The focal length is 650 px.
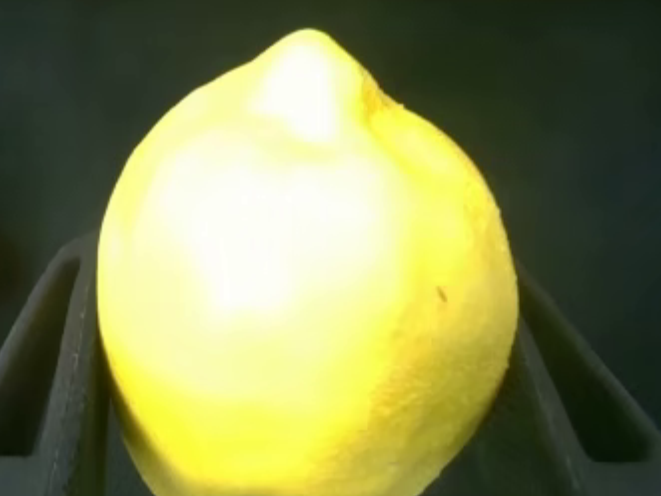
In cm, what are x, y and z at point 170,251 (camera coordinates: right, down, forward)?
(-2.1, 0.0, 8.3)

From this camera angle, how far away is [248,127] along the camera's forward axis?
0.292ft

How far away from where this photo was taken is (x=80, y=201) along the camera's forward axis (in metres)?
0.209

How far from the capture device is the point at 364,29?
20.3 centimetres

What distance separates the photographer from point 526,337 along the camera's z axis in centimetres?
10.8

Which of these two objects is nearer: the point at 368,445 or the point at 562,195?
the point at 368,445

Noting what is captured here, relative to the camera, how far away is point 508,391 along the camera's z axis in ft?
0.351

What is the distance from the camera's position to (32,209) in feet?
0.685

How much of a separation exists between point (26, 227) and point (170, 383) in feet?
0.505

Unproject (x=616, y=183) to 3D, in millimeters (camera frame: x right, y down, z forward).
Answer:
(88, -20, 218)

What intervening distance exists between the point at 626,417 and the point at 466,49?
0.450 feet

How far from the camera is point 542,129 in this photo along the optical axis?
0.699 feet

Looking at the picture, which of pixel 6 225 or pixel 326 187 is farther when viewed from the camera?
pixel 6 225

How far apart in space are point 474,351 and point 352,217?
0.029 meters

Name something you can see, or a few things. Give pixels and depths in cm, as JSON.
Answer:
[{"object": "lemon", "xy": [304, 289], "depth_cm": 7.8}]

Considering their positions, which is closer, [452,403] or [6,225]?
[452,403]

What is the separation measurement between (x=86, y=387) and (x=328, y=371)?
35 mm

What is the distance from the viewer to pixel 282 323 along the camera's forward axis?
7.8 centimetres
